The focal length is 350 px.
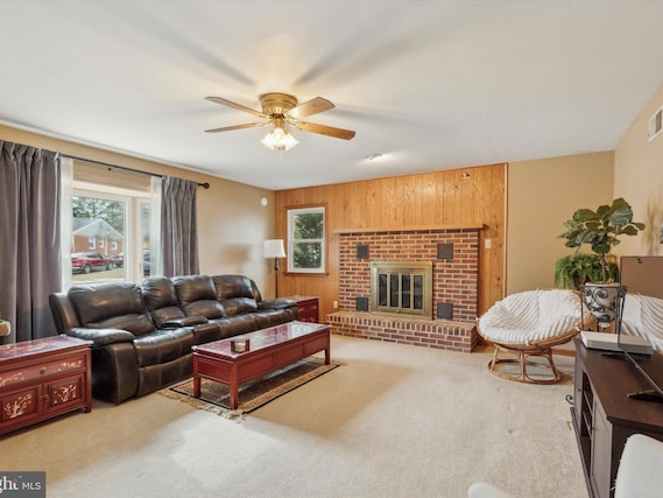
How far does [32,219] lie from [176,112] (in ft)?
5.96

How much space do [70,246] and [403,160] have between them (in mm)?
3910

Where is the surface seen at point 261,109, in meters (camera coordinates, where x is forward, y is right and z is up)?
(2.76, -0.54, 1.09)

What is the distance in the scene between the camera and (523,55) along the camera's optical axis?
2.06 metres

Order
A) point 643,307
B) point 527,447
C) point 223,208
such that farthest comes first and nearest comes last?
point 223,208 → point 527,447 → point 643,307

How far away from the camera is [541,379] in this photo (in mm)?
3348

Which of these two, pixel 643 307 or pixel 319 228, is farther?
pixel 319 228

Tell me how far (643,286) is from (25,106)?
4406 millimetres

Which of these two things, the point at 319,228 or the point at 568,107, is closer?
the point at 568,107

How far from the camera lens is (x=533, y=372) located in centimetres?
355

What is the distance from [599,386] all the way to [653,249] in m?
1.57

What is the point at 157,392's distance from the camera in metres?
3.12

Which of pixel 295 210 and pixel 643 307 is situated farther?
pixel 295 210

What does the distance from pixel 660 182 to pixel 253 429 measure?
10.8 feet

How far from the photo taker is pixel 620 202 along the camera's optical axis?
2.63m

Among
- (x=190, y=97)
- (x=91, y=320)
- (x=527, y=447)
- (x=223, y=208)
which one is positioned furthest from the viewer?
(x=223, y=208)

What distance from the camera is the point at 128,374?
288 cm

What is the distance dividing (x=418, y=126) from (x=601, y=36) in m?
1.52

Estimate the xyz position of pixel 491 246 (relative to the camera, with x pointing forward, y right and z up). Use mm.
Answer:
(4710, 2152, 33)

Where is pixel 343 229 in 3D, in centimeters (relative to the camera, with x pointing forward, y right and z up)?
(580, 20, 33)

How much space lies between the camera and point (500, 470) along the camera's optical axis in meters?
1.97

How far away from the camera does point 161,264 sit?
15.0 feet

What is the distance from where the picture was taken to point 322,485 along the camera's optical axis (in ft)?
6.07
